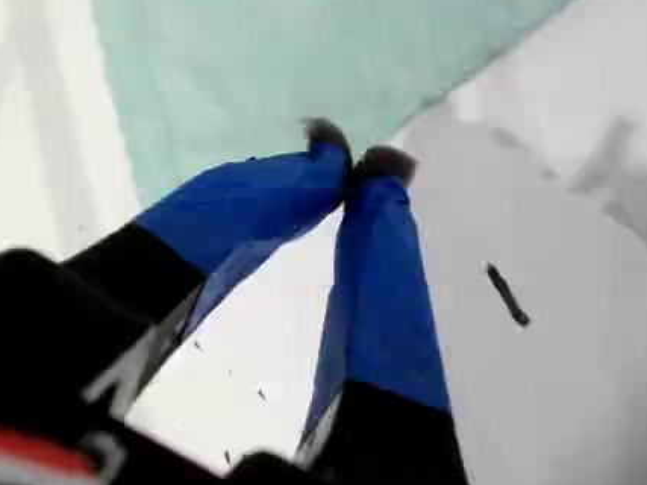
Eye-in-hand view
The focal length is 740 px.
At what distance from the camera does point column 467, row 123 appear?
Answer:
17.5 centimeters
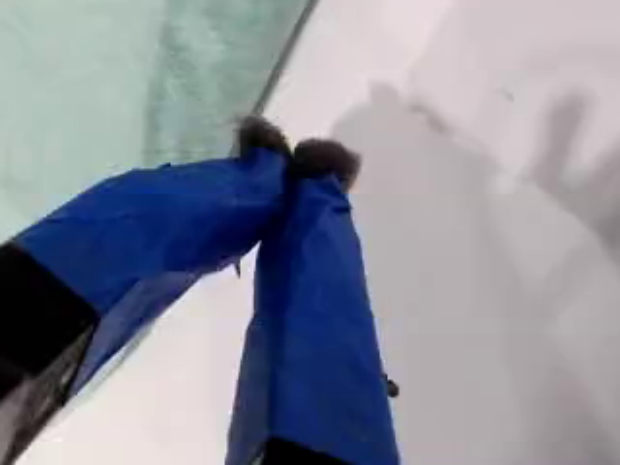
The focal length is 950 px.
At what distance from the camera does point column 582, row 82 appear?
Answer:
15.9 centimeters
